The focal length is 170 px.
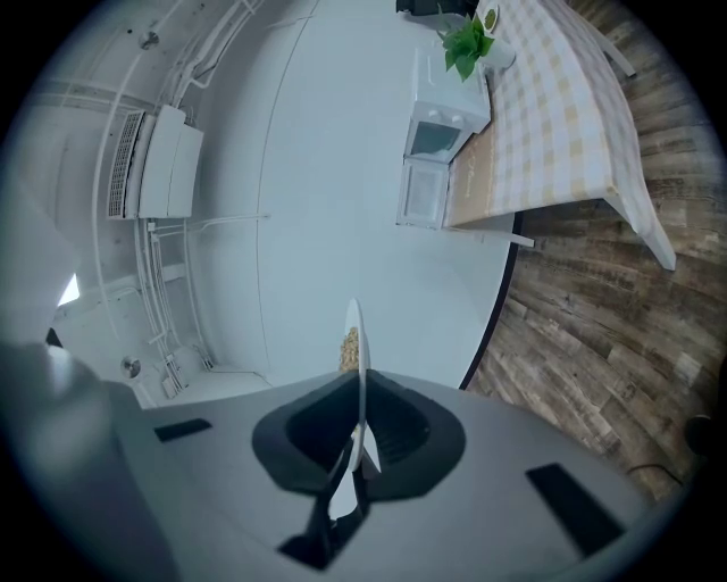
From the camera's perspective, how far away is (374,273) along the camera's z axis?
4.104 ft

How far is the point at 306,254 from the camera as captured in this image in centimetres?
127.9

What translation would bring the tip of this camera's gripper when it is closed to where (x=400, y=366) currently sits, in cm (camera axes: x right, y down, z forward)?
(35.4, 67.1, 133.3)

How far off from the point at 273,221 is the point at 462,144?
52.68 inches

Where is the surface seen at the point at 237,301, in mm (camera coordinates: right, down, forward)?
(-1223, 155, 1478)

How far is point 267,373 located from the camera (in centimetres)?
168.3

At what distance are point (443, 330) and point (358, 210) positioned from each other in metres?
1.14

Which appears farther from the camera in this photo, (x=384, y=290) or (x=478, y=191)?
(x=384, y=290)

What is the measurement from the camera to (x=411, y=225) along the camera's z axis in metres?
0.84

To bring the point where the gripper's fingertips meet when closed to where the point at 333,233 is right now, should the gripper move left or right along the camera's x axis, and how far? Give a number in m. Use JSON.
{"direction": "left", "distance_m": 0.201}

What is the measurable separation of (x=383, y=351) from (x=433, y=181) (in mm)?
1293

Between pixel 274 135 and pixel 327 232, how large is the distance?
3.238 ft

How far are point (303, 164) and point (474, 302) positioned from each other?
66.78 inches

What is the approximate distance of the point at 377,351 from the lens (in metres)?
1.42

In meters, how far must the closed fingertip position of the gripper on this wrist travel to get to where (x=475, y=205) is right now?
0.64

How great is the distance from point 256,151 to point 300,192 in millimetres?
626

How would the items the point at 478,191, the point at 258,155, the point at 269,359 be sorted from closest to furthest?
the point at 478,191 < the point at 258,155 < the point at 269,359

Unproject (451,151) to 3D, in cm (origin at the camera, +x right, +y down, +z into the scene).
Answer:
(40.2, -60.2, 60.0)

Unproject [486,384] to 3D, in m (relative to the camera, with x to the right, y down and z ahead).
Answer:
(1.055, 0.834, 1.142)

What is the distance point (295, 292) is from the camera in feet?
4.51

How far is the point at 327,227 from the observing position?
1.21 m

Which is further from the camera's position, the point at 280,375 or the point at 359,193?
the point at 280,375

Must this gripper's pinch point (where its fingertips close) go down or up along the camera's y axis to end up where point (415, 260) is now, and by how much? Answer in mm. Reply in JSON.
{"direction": "up", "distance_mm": 234}

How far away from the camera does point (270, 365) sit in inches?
64.59

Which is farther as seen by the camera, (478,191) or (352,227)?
(352,227)

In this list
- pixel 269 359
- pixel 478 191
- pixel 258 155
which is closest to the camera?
pixel 478 191

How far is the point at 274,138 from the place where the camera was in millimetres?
1059
